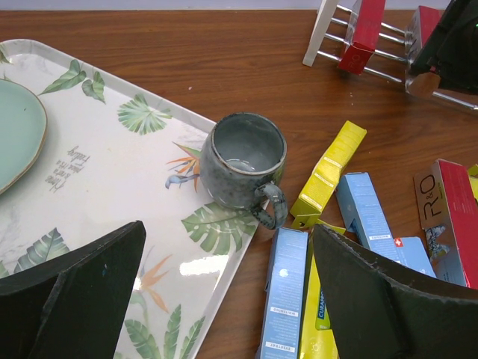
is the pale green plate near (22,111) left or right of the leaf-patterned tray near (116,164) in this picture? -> Left
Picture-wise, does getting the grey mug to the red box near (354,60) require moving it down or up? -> Up
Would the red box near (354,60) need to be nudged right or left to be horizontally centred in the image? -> Left
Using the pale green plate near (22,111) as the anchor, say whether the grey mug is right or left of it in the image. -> Right
